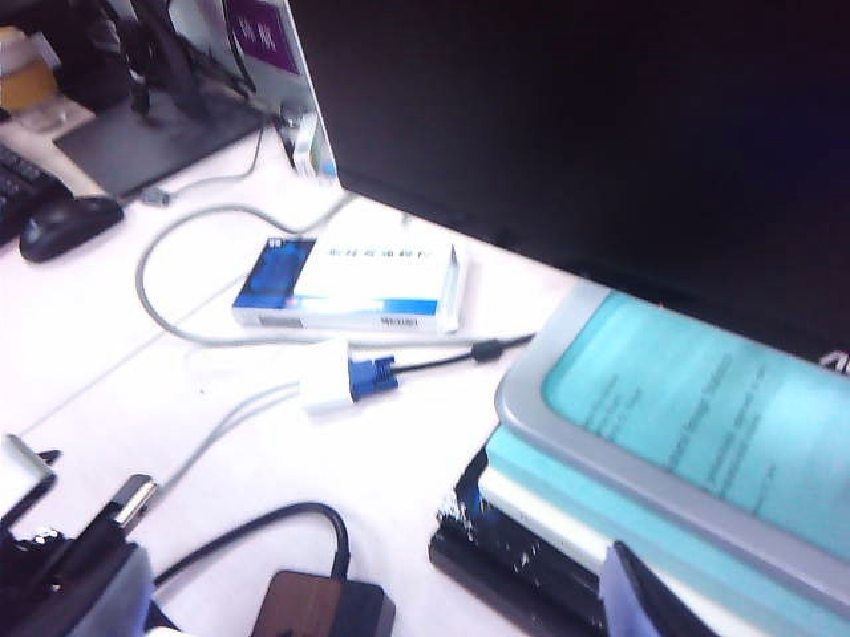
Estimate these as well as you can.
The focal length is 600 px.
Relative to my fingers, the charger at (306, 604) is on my left.
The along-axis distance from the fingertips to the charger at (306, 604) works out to 149 millimetres.
